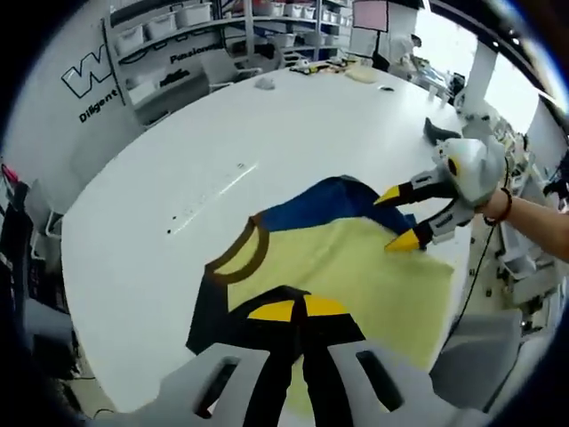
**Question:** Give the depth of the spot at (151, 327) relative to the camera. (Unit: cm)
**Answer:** I'd say 22.7 centimeters.

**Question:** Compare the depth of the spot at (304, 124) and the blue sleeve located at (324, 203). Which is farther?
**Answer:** The spot at (304, 124) is deeper.

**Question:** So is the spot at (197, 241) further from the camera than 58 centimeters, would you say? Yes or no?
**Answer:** no

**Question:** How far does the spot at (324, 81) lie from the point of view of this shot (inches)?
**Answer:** It's about 32.0 inches away.

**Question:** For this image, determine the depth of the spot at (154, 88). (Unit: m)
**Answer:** 1.122 meters from the camera.

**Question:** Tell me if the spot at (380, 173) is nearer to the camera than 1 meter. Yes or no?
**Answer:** yes

